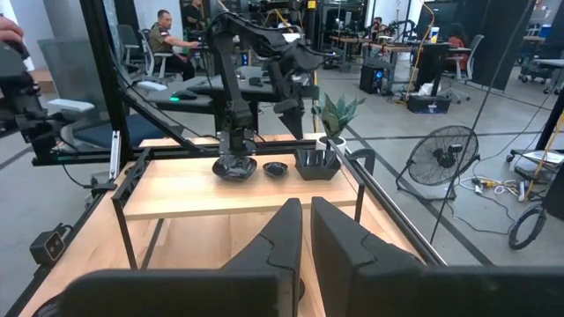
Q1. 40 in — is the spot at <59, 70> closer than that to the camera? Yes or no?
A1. no

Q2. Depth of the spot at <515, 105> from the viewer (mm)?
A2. 4455 mm

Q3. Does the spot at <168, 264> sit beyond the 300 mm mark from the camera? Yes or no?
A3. yes

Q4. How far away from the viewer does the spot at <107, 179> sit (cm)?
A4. 81.6 cm

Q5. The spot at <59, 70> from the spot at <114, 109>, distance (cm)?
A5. 133.2 cm

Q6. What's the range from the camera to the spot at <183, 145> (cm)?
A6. 89.3 cm

